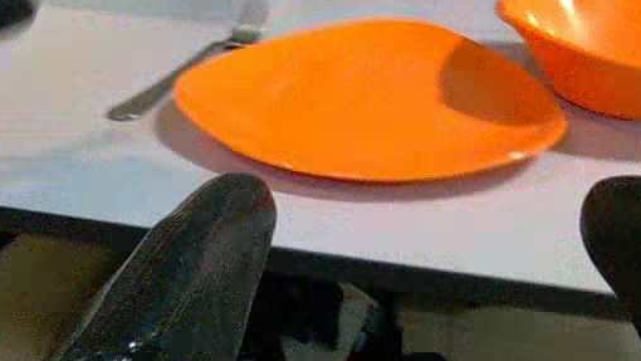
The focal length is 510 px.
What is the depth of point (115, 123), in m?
0.28
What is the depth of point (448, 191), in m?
0.24
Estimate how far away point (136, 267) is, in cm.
6.6
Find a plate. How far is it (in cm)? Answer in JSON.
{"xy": [434, 115], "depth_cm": 30.6}
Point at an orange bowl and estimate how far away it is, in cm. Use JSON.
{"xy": [590, 32], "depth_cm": 39.4}
